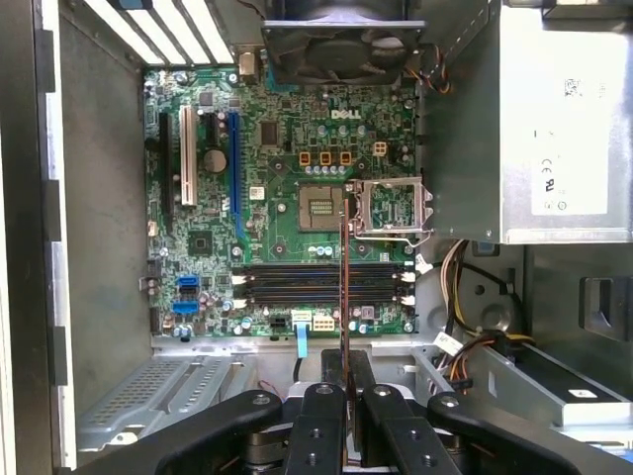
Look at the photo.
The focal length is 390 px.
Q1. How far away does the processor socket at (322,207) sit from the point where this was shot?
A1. around 35.5 cm

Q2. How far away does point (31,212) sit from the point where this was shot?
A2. around 19.9 cm

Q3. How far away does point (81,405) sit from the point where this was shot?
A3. around 25.6 cm

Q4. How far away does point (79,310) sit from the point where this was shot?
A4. around 25.8 cm

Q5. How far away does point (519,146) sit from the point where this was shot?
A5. around 21.5 cm

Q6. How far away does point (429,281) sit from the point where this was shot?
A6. around 37.0 cm

